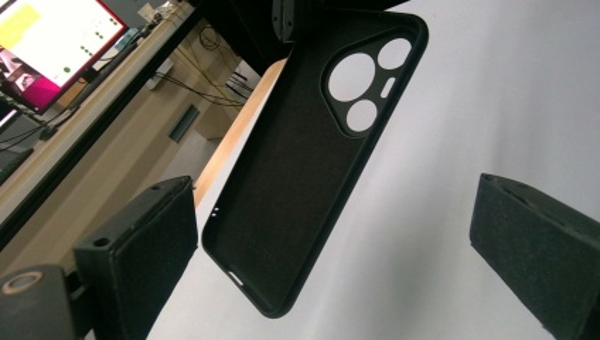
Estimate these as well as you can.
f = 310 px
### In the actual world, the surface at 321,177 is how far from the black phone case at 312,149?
1.8 cm.

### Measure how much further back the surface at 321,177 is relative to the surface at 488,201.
7.5 cm.

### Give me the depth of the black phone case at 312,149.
17.0 cm.

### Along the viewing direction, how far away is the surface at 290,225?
16.4 cm.

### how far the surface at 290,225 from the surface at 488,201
9.9 cm.

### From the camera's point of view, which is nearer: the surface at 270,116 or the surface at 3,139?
The surface at 270,116.

